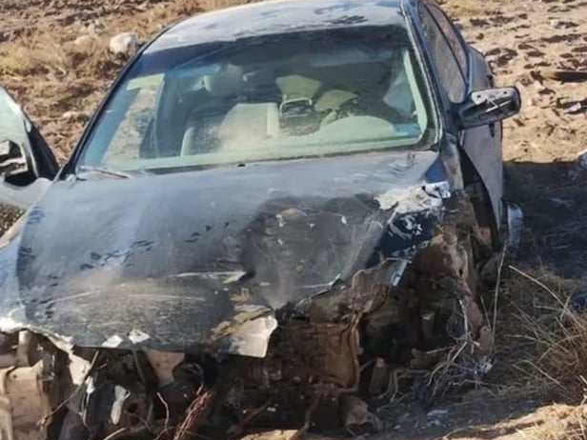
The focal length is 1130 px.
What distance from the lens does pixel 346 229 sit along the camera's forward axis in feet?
12.8

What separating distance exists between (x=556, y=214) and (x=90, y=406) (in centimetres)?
405

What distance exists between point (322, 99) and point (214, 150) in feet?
1.77

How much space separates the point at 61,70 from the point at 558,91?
15.2 feet

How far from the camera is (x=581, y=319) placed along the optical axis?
4.40 metres

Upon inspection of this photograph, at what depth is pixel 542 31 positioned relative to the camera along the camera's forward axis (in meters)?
12.7

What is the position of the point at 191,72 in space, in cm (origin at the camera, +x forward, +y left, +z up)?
(528, 48, 69)

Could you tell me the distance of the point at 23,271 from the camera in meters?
3.91

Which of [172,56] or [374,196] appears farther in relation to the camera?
[172,56]

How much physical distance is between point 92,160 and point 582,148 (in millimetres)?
4651

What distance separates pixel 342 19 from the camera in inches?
212

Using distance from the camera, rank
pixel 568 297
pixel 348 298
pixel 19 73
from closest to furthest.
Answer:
1. pixel 348 298
2. pixel 568 297
3. pixel 19 73

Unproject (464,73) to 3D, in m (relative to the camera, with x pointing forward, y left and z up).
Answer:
(6.07, -0.92, 0.79)

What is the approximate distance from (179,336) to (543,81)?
294 inches

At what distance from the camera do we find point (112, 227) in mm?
4109

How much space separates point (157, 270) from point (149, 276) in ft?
0.13

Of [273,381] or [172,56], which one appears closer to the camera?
[273,381]

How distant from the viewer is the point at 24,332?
12.4 feet

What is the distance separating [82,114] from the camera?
955 centimetres

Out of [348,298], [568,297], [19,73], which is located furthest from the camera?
[19,73]

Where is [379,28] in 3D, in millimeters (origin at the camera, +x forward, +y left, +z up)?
(5267, -402, 896)

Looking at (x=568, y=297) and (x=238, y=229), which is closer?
(x=238, y=229)

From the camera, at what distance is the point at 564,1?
14861mm
